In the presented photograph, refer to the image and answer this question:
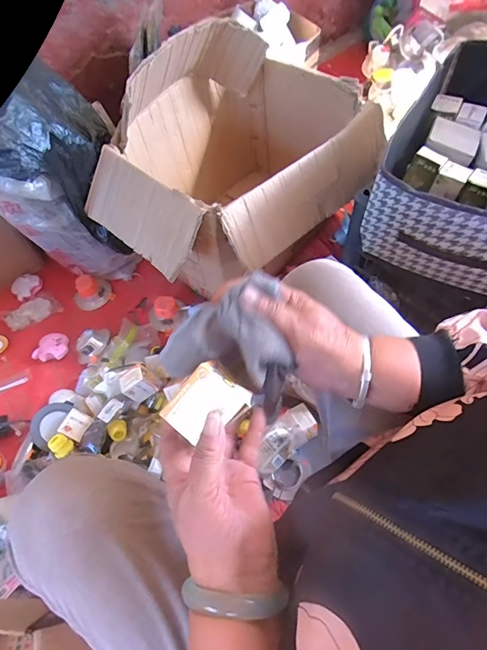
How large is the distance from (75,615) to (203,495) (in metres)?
0.179

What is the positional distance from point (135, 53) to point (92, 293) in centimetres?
59.5

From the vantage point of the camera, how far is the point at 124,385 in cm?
79.8

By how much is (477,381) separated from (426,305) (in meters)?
0.591

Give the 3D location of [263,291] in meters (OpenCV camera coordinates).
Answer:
(0.017, -0.028, 0.336)

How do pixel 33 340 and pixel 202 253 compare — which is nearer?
pixel 202 253

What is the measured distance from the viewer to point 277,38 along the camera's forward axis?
126.5 cm

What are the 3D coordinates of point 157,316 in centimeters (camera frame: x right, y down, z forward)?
(-21.1, -2.2, 98.4)

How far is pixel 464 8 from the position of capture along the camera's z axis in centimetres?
155.5

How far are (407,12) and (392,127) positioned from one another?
61.5cm

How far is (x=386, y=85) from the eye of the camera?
4.289 feet

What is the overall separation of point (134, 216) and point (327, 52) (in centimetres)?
147.7

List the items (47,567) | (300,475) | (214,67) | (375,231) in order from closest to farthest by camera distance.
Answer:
(47,567)
(375,231)
(300,475)
(214,67)

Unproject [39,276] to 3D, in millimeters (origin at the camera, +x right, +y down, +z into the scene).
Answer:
(-548, -129, 1070)

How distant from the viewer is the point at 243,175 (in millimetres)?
1229

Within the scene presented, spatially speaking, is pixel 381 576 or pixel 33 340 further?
pixel 33 340

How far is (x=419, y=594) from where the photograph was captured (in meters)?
0.191

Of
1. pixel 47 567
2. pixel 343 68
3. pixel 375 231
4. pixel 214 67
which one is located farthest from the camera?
pixel 343 68

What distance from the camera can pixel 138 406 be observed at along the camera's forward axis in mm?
854

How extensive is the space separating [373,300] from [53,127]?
65.5cm

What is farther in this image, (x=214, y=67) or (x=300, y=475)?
(x=214, y=67)

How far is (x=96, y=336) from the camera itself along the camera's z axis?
95.0 cm

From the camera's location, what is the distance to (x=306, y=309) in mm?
339
